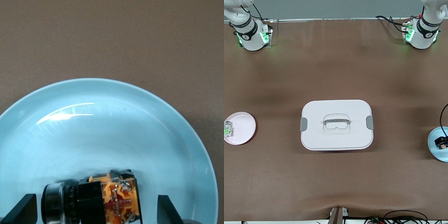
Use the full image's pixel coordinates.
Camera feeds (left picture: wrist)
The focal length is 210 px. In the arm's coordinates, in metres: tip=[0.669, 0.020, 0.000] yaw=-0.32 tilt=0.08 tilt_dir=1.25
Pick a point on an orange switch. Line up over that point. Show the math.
Orange switch: at (93, 207)
Where the gripper would land: (96, 206)
Error right in the picture ≈ -0.001 m
Error up in the picture ≈ 0.009 m
Picture right, in the arm's axes = (cos(yaw), sin(yaw)) = (cos(-0.32), sin(-0.32)) = (0.949, -0.315)
Picture up, in the arm's axes = (-sin(yaw), cos(yaw)) = (0.315, 0.949)
Move = error right × picture right + error up × picture up = -0.001 × (0.949, -0.315) + 0.009 × (0.315, 0.949) = (0.002, 0.009) m
Goal = tip + move = (0.669, 0.020) + (0.002, 0.009) = (0.671, 0.029) m
Distance to move = √(0.002² + 0.009²) = 0.009 m
Lined up before moving (within 0.02 m)? 0.009 < 0.02, so yes
